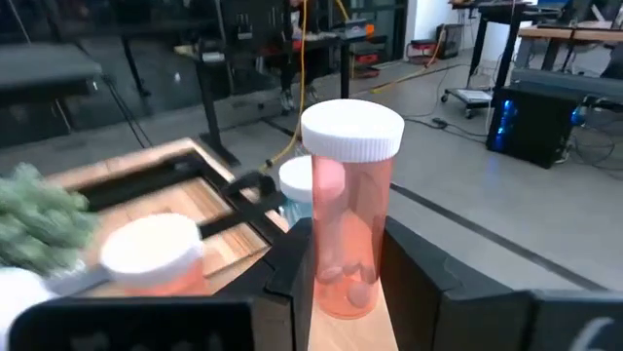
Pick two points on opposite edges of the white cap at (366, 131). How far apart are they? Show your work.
Real size ≈ 2.5 cm
Opposite edges: (302, 131), (402, 131)
Apparent size = 402 − 302 = 100 px
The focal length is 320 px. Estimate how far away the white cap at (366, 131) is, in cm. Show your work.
Distance from the camera = focal length × real size ÷ apparent size = 320 × 2.5 ÷ 100 = 8.0 cm
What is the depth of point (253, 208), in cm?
44.2
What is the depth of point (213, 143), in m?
2.522
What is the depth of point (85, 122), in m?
3.012
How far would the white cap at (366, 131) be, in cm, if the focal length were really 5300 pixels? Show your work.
Distance from the camera = focal length × real size ÷ apparent size = 5300 × 2.5 ÷ 100 = 132.5 cm
